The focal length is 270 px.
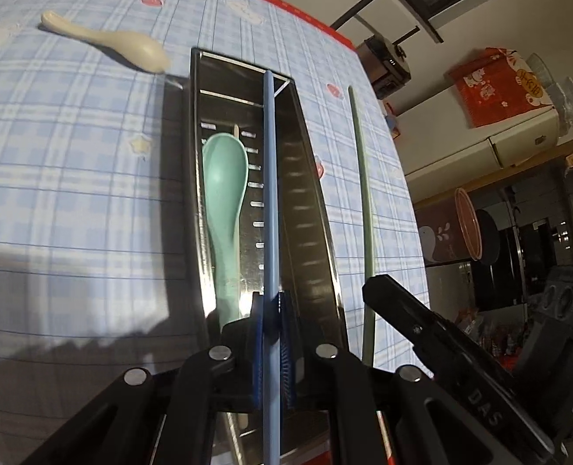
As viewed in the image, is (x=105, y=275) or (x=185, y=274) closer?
(x=105, y=275)

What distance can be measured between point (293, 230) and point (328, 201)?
6.7 centimetres

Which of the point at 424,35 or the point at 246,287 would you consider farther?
the point at 424,35

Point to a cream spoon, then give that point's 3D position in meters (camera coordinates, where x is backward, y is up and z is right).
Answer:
[112,41], at (-0.143, 0.157, -0.138)

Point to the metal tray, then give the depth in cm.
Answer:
(313,216), 19.1 cm

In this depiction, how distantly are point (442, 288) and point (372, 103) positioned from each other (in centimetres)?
244.4

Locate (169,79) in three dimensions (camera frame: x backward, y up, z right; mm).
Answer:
(-183, 128, -95)

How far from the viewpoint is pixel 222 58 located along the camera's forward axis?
17.0cm

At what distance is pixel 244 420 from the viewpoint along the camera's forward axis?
0.147 meters

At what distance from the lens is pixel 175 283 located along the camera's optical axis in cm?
15.1

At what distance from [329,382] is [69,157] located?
18.3 centimetres

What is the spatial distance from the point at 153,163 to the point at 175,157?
0.66 inches

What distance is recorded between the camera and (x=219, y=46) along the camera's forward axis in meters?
0.228

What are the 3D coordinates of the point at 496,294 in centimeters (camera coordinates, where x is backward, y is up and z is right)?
(-245.8, -72.9, 254.3)

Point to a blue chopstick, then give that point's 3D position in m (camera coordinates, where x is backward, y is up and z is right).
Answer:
(269, 199), at (-0.129, 0.016, -0.008)

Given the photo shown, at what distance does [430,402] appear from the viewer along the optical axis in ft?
0.182

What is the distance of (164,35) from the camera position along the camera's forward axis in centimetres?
18.9

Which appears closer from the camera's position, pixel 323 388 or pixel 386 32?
pixel 323 388

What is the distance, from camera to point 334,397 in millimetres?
62

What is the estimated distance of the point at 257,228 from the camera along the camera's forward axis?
0.198m
